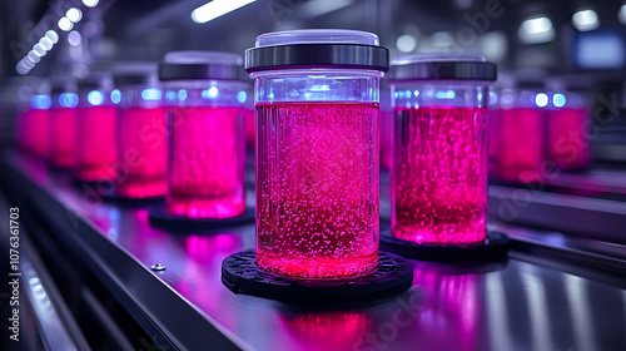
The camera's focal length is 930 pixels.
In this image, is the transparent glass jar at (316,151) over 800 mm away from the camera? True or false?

false

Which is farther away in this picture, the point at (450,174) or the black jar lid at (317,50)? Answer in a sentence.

Comparing the black jar lid at (317,50) and the point at (450,174), the more distant object is the point at (450,174).

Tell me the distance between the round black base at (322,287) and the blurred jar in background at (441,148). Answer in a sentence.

The blurred jar in background at (441,148) lies at a distance from the round black base at (322,287) of about 188 mm.

